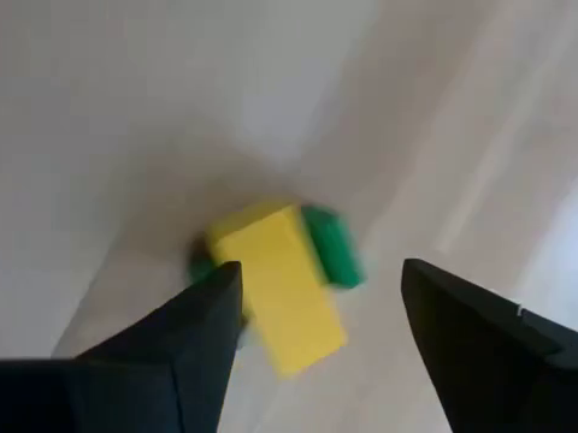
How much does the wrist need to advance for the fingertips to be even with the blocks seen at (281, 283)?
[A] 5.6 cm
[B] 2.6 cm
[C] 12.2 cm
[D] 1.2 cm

B

